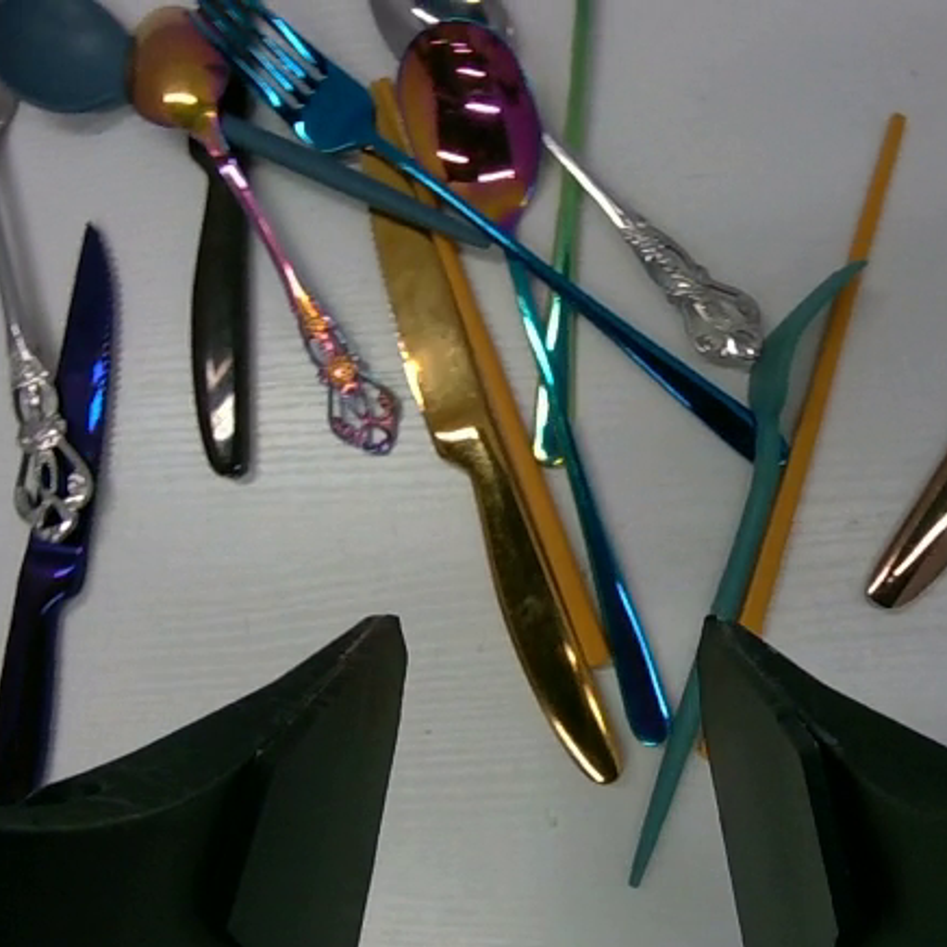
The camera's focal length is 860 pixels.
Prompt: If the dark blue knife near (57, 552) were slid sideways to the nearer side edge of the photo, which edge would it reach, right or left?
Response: left

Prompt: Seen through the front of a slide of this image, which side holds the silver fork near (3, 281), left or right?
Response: left

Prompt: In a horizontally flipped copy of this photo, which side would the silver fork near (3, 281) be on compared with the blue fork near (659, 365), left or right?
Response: right

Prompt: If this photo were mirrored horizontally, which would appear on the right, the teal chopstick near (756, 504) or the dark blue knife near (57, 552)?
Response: the dark blue knife

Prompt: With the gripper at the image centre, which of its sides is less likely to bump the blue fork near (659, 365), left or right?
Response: left

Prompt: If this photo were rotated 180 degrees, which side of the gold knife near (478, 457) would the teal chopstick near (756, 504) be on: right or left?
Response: left

